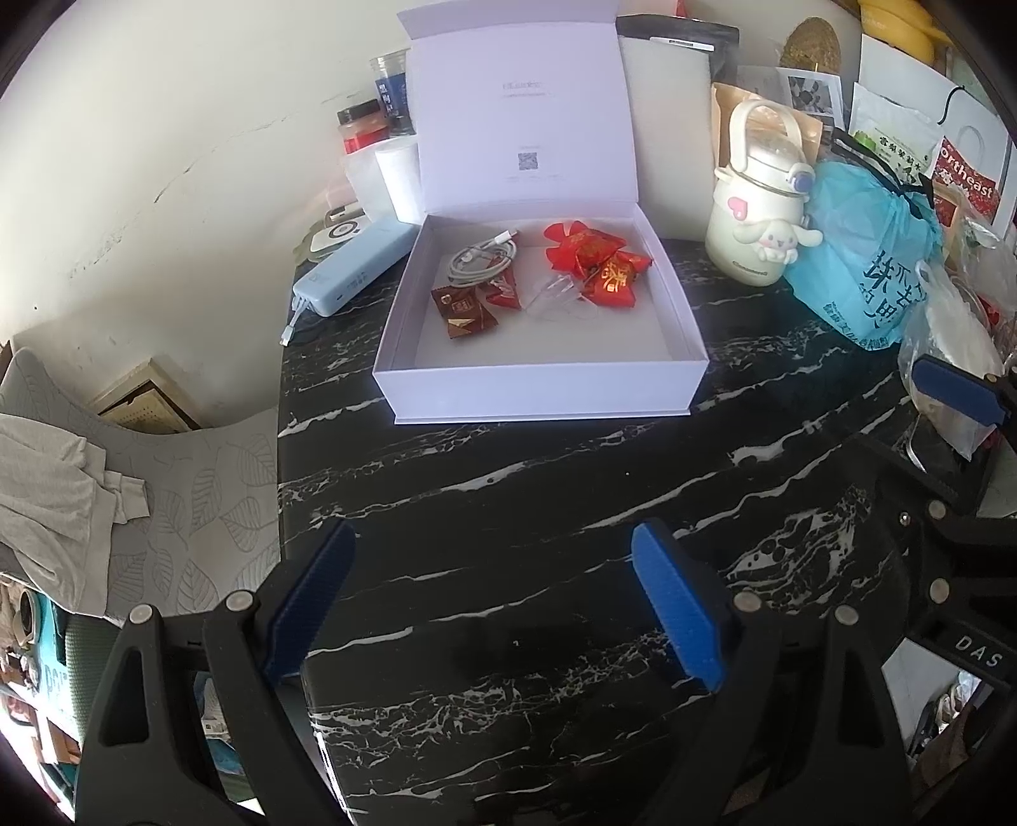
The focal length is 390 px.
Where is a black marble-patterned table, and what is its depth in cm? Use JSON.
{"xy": [508, 509], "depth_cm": 24.8}
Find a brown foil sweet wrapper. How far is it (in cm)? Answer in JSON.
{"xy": [461, 313], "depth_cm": 33.4}
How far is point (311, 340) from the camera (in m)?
0.370
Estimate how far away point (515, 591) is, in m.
0.217
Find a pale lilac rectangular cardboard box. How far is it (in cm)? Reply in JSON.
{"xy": [541, 397], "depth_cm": 26.2}
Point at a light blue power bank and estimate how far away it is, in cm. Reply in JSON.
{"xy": [355, 270], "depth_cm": 38.3}
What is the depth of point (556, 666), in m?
0.187
